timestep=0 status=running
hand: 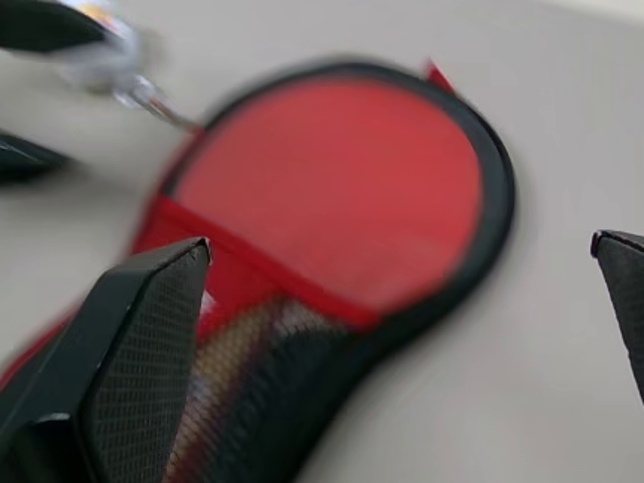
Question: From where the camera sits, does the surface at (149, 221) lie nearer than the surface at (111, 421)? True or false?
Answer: false

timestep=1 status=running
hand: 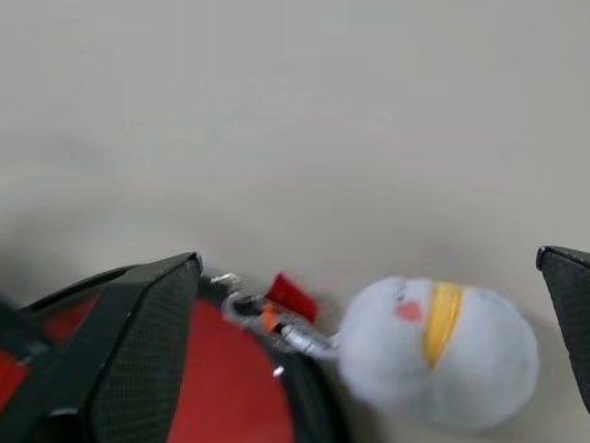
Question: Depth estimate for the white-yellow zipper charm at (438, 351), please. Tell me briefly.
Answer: The depth is 14.6 centimetres.

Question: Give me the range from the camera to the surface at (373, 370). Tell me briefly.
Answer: Roughly 15.2 centimetres from the viewpoint.

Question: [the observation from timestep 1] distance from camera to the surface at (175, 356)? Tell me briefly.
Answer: Close to 8.8 centimetres.

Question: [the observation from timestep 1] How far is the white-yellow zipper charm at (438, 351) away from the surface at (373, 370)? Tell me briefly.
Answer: Roughly 2.0 centimetres in a straight line.

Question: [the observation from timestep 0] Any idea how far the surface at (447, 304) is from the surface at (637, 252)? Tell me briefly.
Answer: It's about 16.5 centimetres.

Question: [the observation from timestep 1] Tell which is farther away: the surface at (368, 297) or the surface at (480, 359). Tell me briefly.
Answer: That's the surface at (368, 297).

